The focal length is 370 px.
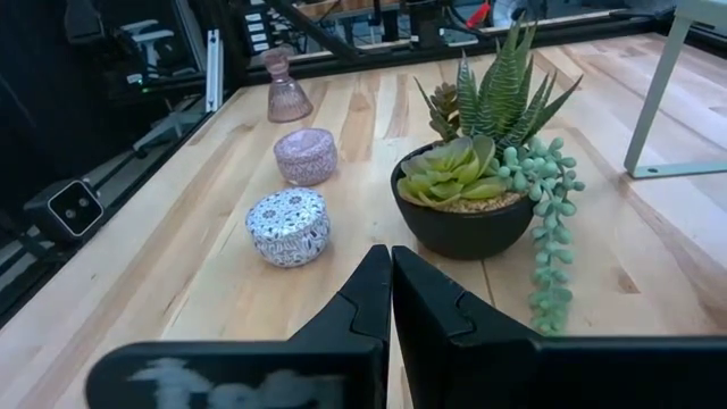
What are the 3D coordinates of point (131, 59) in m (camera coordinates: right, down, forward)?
(-0.453, -0.282, 0.720)

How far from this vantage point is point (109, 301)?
0.285m

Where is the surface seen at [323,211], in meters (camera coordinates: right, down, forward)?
(-0.029, 0.006, 0.280)

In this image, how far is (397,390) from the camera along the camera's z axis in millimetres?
198

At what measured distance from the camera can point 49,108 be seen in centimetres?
211.5

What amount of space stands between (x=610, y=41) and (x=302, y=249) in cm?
62.1

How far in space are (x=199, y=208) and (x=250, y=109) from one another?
0.267 metres

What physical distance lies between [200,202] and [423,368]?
14.18 inches

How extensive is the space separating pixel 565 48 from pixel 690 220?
0.436 meters

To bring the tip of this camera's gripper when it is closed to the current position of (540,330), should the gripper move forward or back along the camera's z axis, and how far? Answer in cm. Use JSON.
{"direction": "forward", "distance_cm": 9.9}

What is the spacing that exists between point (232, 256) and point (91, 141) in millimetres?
2636

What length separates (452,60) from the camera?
631 millimetres

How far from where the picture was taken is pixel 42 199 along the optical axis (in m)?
0.329

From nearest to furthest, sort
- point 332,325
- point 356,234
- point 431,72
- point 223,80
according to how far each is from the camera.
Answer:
point 332,325
point 356,234
point 431,72
point 223,80

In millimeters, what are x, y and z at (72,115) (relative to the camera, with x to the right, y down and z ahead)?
(-1762, -536, 2228)

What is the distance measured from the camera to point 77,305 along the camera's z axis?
28.8cm

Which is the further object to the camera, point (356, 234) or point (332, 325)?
point (356, 234)

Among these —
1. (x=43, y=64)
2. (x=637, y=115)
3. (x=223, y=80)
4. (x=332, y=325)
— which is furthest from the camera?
(x=43, y=64)

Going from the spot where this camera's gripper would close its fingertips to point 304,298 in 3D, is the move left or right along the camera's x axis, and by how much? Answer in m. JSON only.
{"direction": "left", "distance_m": 0.051}

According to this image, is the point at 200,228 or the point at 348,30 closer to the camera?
the point at 200,228

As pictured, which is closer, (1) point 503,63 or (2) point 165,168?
(1) point 503,63

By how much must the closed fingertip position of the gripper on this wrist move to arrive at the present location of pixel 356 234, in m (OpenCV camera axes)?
(-0.015, 0.007, 0.198)

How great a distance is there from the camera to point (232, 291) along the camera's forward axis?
0.276 metres

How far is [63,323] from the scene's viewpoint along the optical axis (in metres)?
0.274

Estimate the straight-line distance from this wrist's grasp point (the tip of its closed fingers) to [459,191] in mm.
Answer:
123

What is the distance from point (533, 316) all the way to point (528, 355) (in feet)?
0.674

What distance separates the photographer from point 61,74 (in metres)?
2.167
